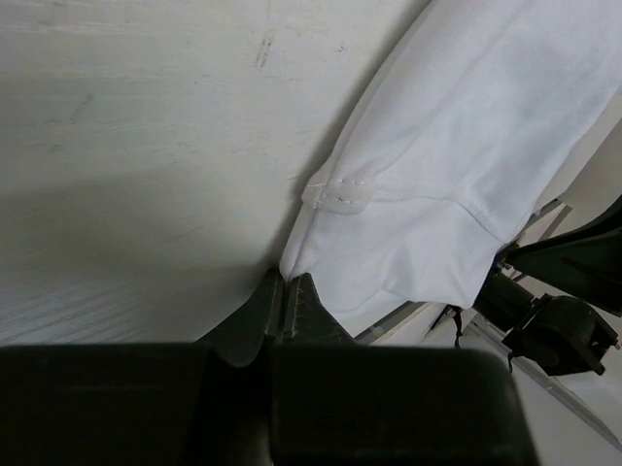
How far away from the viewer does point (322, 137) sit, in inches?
4.7 in
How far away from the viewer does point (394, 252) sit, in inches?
8.5 in
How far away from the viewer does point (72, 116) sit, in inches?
2.7 in
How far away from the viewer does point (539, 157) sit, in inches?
10.2 in
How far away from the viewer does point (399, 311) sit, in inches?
13.9 in
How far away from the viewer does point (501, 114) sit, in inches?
7.5 in
